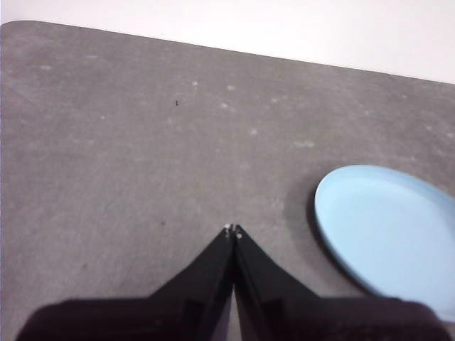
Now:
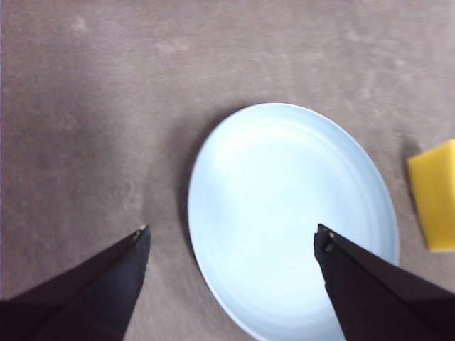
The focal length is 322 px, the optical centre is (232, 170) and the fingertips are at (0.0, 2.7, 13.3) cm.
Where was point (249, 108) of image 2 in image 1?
[355, 166]
